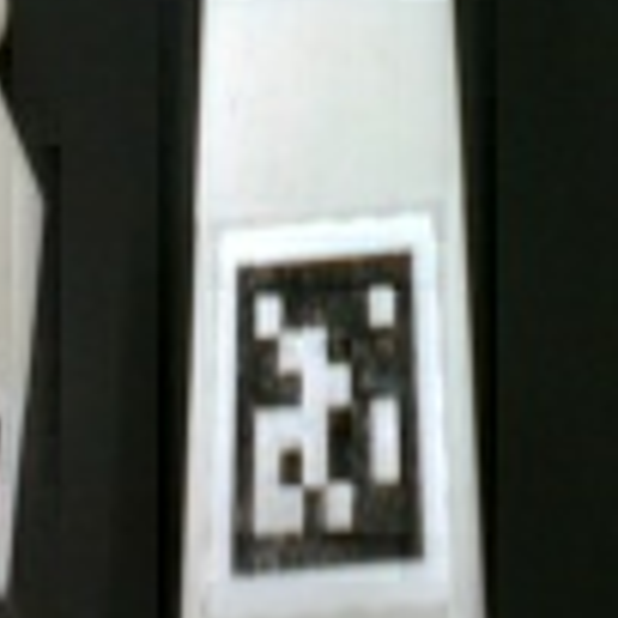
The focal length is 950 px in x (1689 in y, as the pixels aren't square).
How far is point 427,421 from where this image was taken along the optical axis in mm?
100

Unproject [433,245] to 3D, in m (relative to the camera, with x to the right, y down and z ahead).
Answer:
(0.014, -0.004, 0.104)

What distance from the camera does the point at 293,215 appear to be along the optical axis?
0.107 metres

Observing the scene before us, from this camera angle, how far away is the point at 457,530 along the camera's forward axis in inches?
3.81

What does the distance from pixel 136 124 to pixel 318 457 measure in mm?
61

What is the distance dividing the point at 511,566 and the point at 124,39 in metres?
0.075

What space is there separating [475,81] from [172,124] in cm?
4.7

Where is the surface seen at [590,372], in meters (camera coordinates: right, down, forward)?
(0.039, 0.005, 0.132)

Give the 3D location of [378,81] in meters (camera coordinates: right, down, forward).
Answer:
(0.008, -0.015, 0.110)

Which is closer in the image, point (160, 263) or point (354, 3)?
point (354, 3)

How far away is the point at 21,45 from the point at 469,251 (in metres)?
0.073

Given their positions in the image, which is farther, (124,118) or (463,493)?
(124,118)

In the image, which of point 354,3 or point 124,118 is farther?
point 124,118

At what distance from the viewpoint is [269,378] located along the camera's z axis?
0.103 metres

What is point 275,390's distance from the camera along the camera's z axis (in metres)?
0.102

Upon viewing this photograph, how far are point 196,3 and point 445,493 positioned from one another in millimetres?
74

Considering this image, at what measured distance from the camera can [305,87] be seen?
11.1 cm

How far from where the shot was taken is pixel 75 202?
0.479 ft

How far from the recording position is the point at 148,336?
14.0cm

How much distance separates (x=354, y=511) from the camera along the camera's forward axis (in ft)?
0.322

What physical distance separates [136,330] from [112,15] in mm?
32
